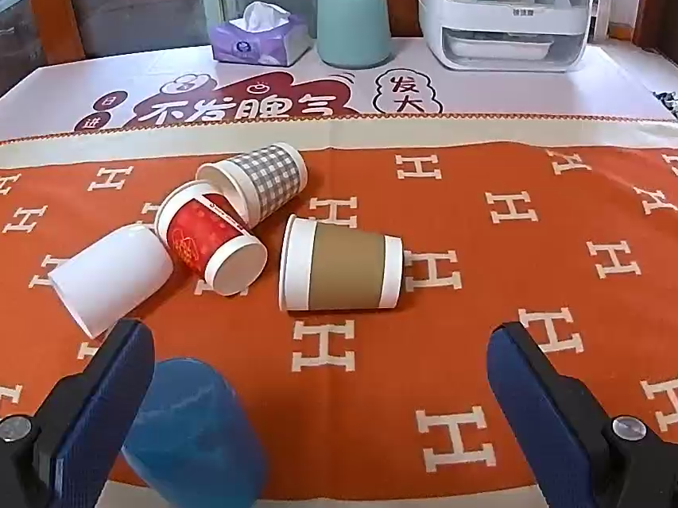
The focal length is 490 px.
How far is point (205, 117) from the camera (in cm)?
64.1
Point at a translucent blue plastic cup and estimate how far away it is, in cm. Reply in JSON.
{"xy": [190, 444], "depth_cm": 19.8}
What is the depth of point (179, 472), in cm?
19.9
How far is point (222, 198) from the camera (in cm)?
40.6
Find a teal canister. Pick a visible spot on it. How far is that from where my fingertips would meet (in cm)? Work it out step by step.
Where the fingertips would meet: pixel (322, 334), depth: about 12.9 cm
Teal canister: pixel (354, 36), depth: about 70.2 cm
Ahead = object depth - fingertip depth = 70.2 - 12.9 = 57.3 cm
Right of the fingertips: about 5.2 cm
Down from the fingertips: about -28.3 cm
Straight-line distance = sqrt(ahead^2 + right^2 + down^2) = sqrt(57.3^2 + 5.2^2 + (-28.3)^2) = 64.1 cm
